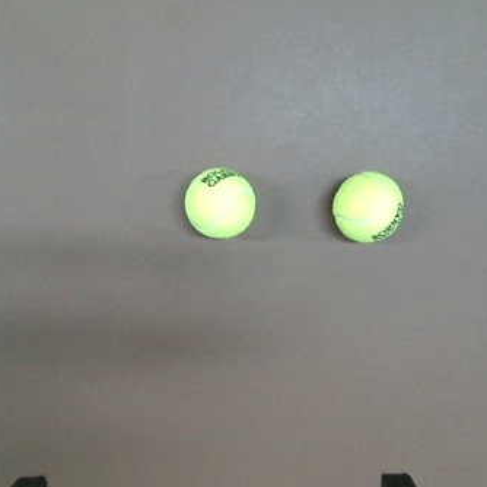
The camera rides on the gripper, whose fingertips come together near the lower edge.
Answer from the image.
Along the direction of approach, how far does the yellow-green tennis ball at (217, 197) lie ahead of the tips (cm)?
=> 36.7
In the gripper's frame of reference, is the yellow-green tennis ball at (217, 197) up or down from the jaws' axis, and how much (cm)? Count down as positive.
=> -9.3
